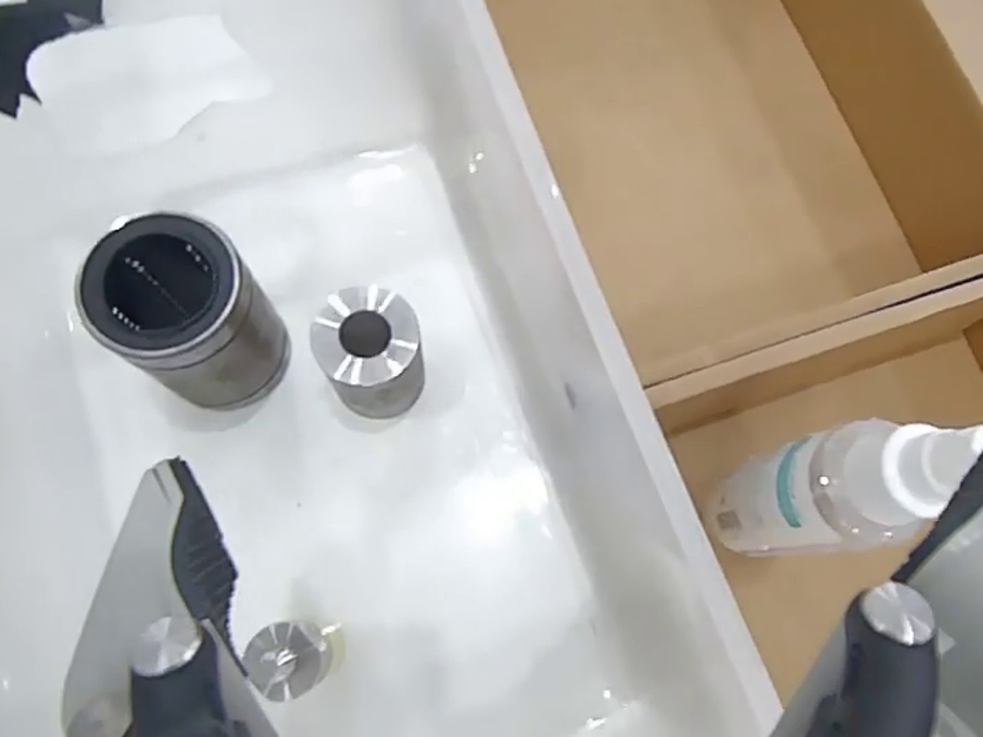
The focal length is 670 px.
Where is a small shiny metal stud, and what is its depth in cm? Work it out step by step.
Pixel: (286, 653)
Endpoints: (283, 701), (292, 621)
Apparent size = sqrt((292 - 283)^2 + (701 - 621)^2) = 81 px
Real size: about 2.4 cm
Depth = focal length * real size / apparent size = 670 * 2.4 / 81 = 19.9 cm
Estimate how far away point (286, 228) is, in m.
0.290
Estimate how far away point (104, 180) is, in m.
0.261
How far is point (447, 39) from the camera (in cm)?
23.8
